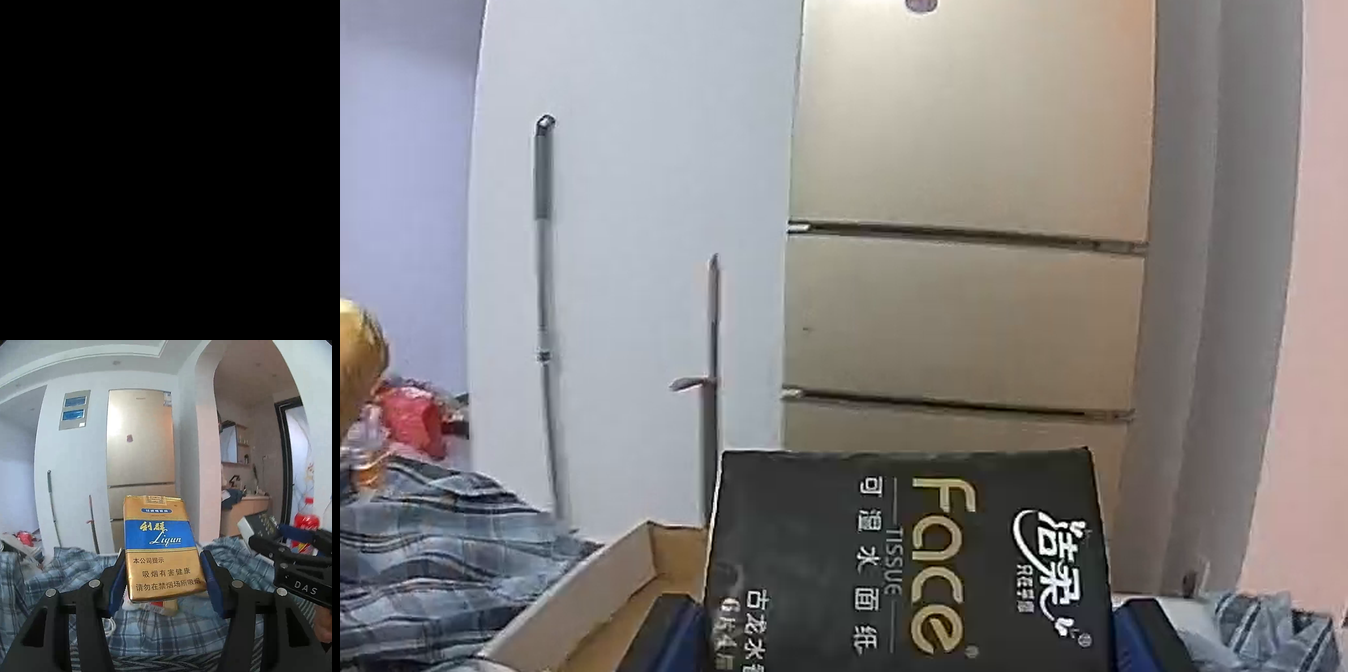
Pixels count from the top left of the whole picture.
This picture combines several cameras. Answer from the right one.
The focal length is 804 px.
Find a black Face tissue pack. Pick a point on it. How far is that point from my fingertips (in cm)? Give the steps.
Where the fingertips would meet: at (905, 623), depth ≈ 12.9 cm
Black Face tissue pack: at (902, 599), depth ≈ 11.5 cm
Forward = object depth − fingertip depth = 11.5 − 12.9 = -1.4 cm
Right of the fingertips ≈ -0.1 cm
Down from the fingertips ≈ -0.8 cm
Total distance = √(forward² + right² + down²) = √((-1.4)² + (-0.1)² + (-0.8)²) = 1.6 cm
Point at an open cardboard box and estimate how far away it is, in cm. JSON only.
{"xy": [622, 587], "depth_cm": 45.3}
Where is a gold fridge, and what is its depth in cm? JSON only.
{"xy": [973, 104], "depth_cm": 108.1}
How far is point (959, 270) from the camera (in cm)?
113.1
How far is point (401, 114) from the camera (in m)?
2.762
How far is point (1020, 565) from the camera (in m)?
0.117
